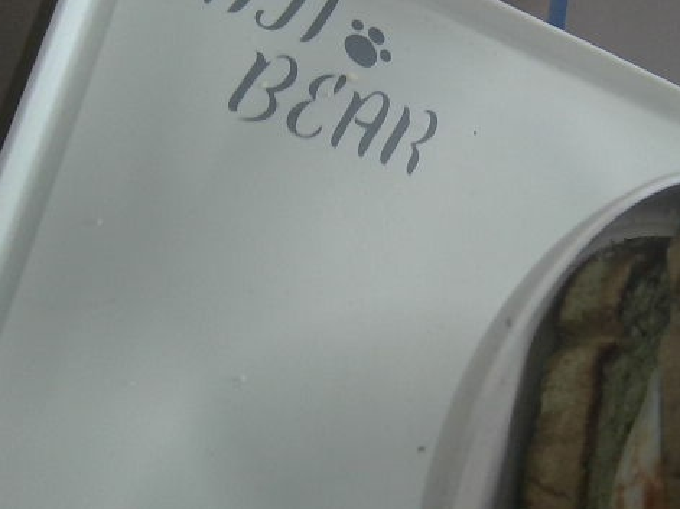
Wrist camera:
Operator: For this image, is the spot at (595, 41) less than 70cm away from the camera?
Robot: Yes
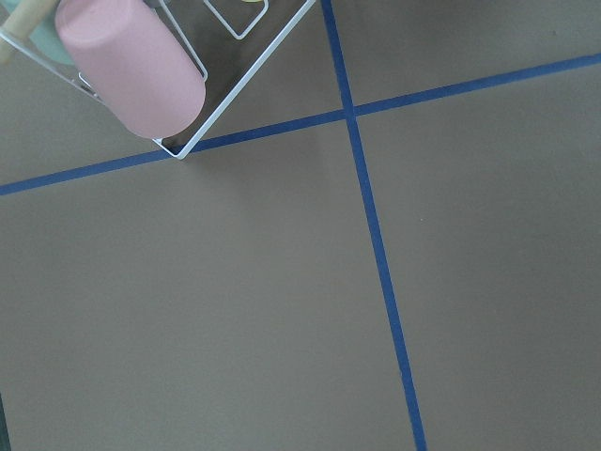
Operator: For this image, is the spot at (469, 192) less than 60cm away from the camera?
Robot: Yes
